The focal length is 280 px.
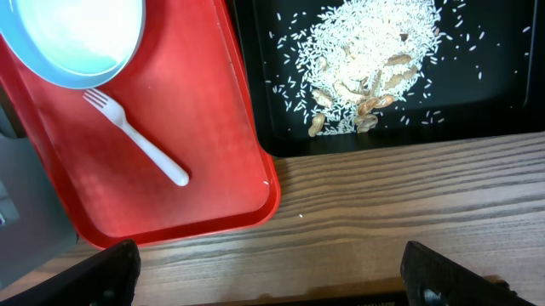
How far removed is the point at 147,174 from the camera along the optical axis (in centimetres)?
35.0

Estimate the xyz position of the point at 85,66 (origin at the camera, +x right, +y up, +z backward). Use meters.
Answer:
(-0.215, 0.100, -0.319)

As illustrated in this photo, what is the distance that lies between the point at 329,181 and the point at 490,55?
193mm

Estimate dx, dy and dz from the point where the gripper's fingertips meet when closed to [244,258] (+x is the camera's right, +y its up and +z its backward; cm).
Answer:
(-3.3, -10.5, -26.6)

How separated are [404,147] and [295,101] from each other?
0.410 ft

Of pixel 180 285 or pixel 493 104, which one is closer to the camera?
pixel 493 104

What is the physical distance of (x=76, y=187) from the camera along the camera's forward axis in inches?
14.81

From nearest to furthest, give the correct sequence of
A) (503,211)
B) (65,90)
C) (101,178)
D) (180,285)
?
(503,211) → (65,90) → (101,178) → (180,285)

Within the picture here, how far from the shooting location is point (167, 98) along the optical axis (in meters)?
0.318

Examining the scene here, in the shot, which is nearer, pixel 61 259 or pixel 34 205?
pixel 34 205

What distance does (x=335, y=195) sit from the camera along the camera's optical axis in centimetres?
31.6

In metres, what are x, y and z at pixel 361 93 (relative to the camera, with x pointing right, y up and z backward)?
(0.092, 0.060, -0.277)

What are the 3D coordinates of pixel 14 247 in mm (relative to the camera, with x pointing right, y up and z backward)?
(-309, -116, -332)

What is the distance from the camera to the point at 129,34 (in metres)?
0.298

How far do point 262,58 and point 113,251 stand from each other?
245mm

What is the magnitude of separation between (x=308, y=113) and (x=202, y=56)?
0.130 metres

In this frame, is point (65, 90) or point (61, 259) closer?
point (65, 90)

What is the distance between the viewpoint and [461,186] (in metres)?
0.290

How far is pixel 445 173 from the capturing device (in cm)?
28.9

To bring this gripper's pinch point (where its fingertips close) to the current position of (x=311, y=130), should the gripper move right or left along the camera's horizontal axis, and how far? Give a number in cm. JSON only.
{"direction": "right", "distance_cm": 4.5}

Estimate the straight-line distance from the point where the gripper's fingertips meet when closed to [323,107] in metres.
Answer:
0.219

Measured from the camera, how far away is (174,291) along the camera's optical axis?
39.8cm

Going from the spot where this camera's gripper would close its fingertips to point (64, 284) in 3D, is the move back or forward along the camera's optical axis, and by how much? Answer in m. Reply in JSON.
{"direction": "back", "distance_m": 0.032}

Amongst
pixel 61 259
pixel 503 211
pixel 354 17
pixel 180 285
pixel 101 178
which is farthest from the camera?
pixel 61 259

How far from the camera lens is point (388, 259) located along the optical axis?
326mm

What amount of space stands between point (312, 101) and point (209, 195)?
0.170m

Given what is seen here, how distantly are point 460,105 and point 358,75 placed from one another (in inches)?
4.06
